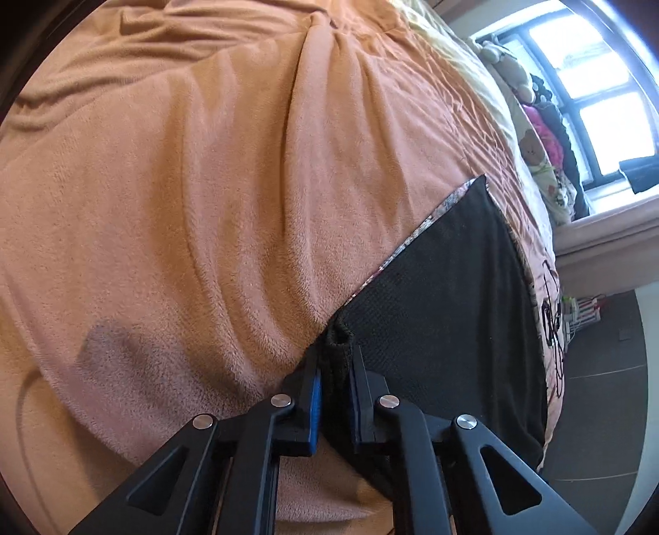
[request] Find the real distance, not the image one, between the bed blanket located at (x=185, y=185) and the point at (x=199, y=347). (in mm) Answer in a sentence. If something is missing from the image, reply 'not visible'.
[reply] As the crow flies, the bed blanket located at (x=185, y=185) to the point at (x=199, y=347) is 65mm.
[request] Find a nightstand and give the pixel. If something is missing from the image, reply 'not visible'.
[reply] not visible
